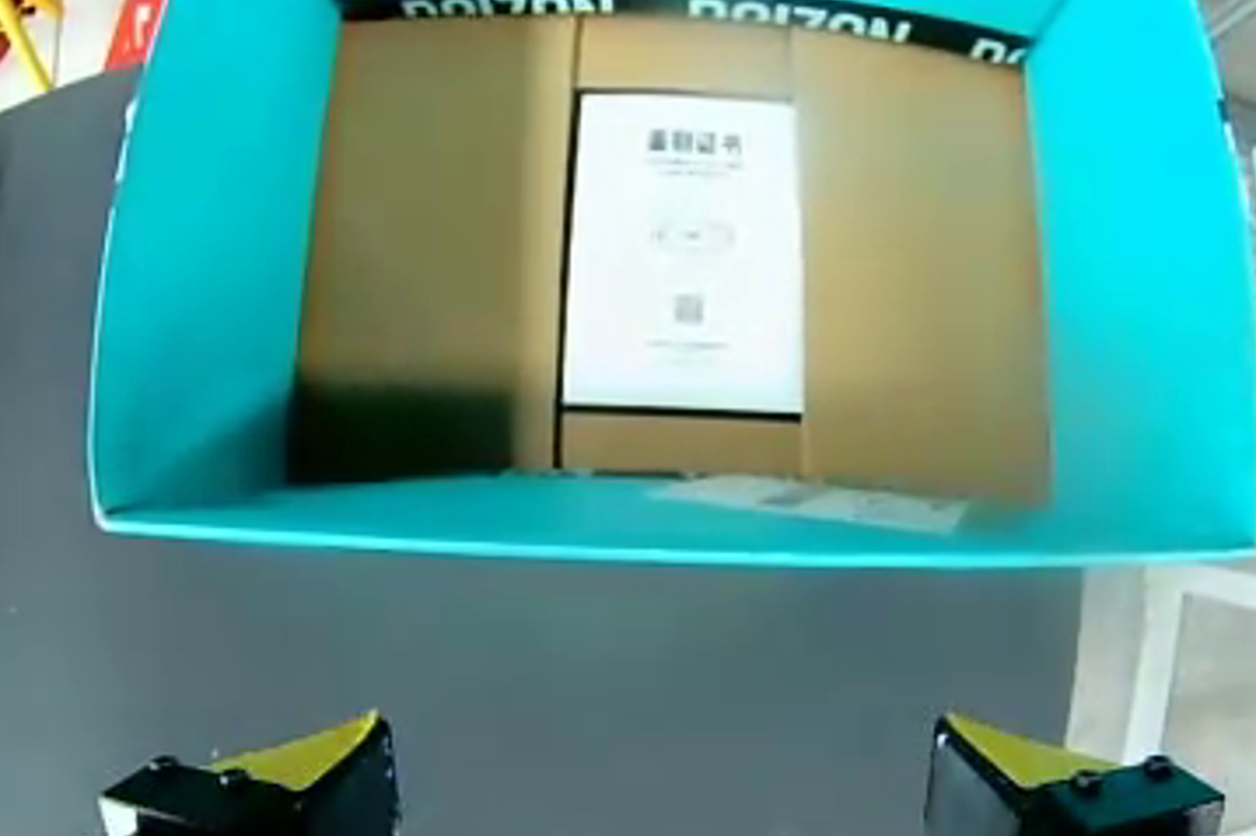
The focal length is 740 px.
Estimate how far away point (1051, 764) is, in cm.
9.0
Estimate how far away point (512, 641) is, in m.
0.351
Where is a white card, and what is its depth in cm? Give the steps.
Position in the image: (683, 306)
Opposite edges: (573, 249), (800, 257)
Span in pixels = √((800 − 573)² + (257 − 249)²) = 227 px
Real span ≈ 11.1 cm
Depth = focal length × real span ÷ span in pixels = 740 × 11.1 ÷ 227 = 36.2 cm
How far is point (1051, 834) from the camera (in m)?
0.073
